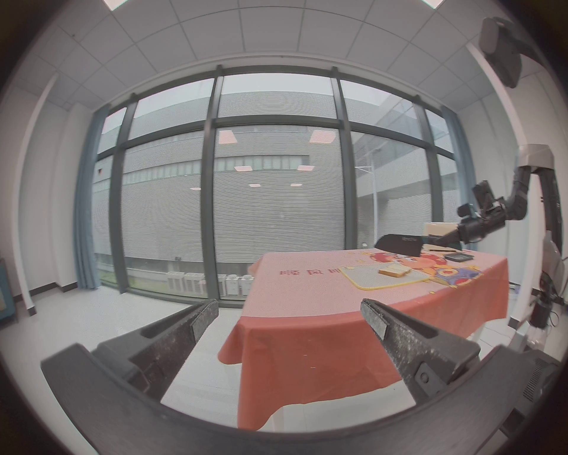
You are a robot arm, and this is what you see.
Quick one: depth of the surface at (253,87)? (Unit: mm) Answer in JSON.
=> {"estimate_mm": 1475}
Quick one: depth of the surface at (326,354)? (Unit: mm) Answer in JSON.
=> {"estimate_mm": 219}
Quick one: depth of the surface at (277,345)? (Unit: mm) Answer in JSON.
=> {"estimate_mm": 219}
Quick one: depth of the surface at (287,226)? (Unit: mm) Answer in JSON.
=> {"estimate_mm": 1608}
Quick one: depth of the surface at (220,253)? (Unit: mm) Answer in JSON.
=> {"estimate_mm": 1587}
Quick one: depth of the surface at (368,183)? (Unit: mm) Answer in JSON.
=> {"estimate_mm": 1592}
